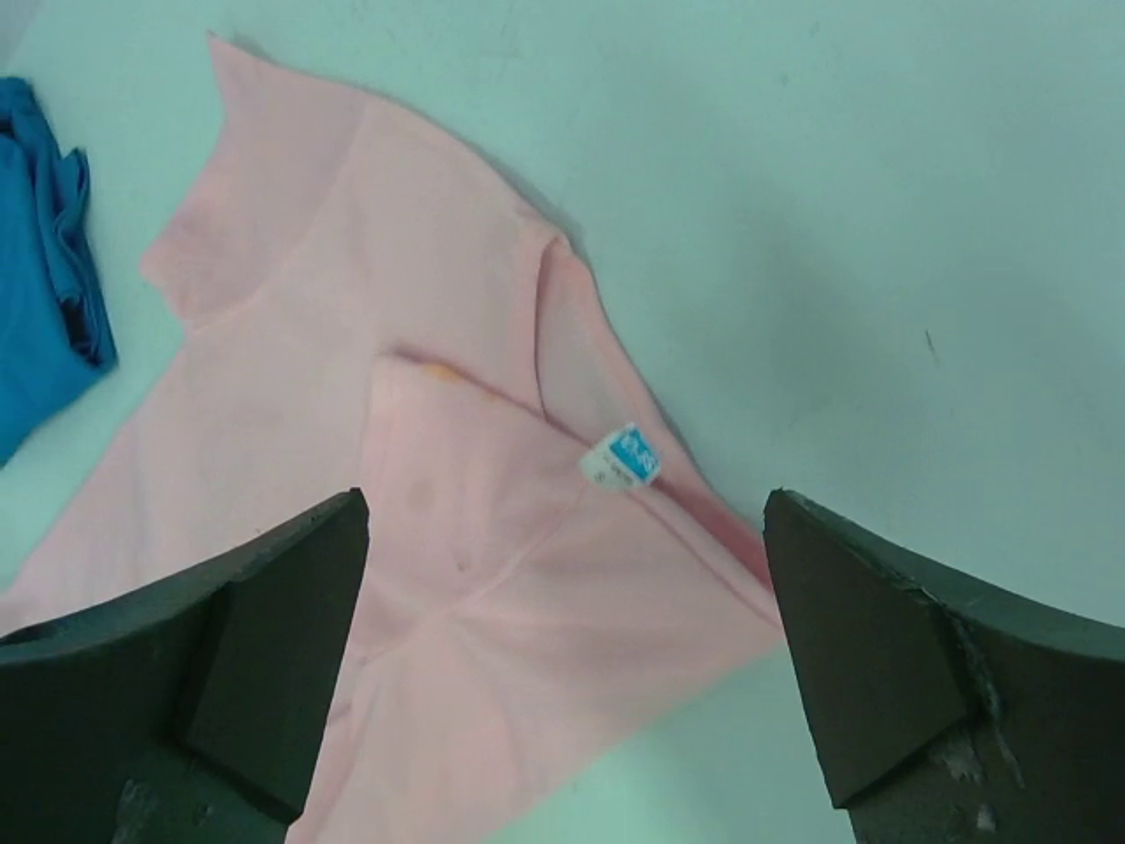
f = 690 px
Which side of the small blue label is the pink shirt located at (440, 528) on in the image, left or right? -> left
Is the 5 cm opening of the gripper too small for the small blue label? (Y/N) -> N
